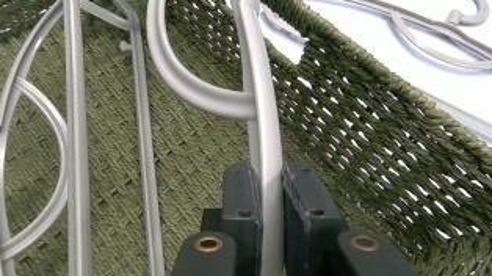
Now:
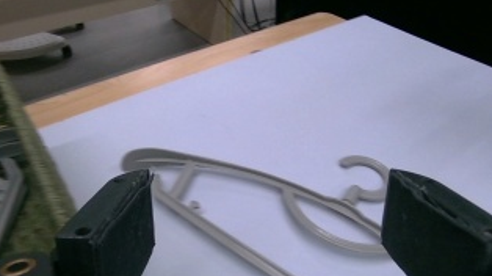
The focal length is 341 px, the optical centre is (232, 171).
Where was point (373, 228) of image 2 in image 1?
[477, 47]
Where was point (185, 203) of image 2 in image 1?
hidden
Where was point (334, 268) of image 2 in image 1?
[448, 82]
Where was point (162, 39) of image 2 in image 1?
out of view
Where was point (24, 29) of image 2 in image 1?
out of view
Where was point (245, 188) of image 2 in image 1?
[353, 15]
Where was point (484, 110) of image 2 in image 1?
out of view
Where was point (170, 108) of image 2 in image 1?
out of view
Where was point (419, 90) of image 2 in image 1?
out of view
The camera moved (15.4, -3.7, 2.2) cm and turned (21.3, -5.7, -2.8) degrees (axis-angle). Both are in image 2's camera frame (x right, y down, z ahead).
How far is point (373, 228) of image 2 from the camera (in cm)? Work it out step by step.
Same point in image 1: (477, 47)
Lens distortion: small
Corrected for the turn = (477, 47) rotated by (-21.3, 5.7, 2.8) degrees = (519, 188)
Parallax in x = 519 - 373 = 146 px
Pixels from centre = 519 - 232 = 287 px
Depth = (focal length * move right - pixels from centre * move ahead) / parallax = (341 * 15.4 - 287 * 2.2) / 146 = (5251.4 - 631.4) / 146 = 4620 / 146 = 31.6 cm
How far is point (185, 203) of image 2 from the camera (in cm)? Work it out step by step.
Same point in image 1: hidden, so can't triangulate
Depth by eye ~ 33.5 cm
